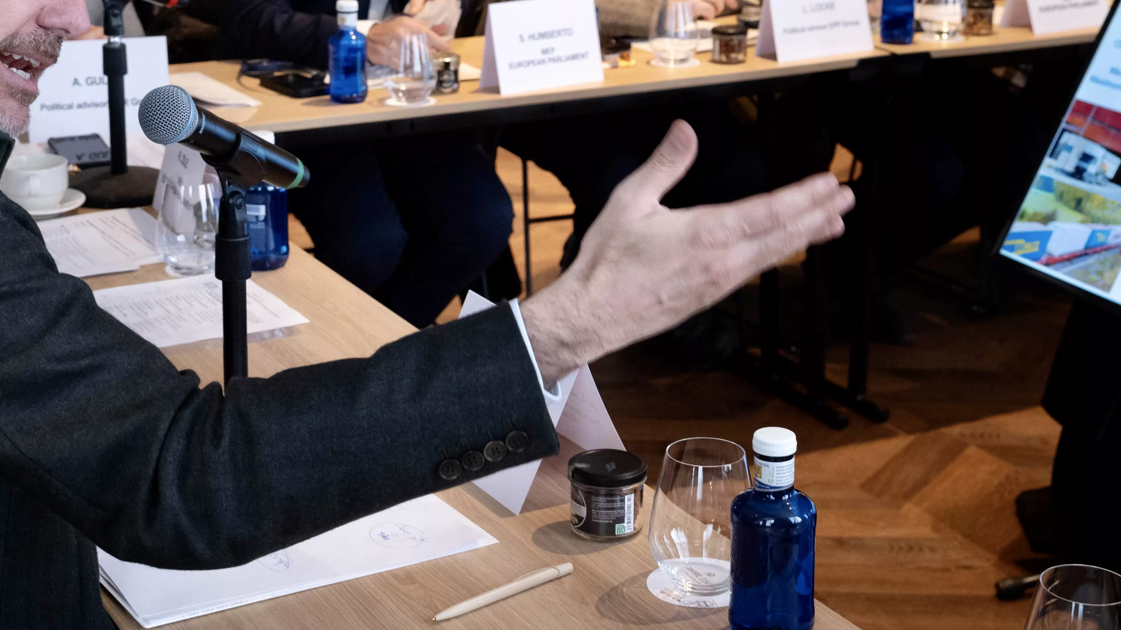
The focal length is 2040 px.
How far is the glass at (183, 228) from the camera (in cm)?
242.1
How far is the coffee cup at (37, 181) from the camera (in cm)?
264.1
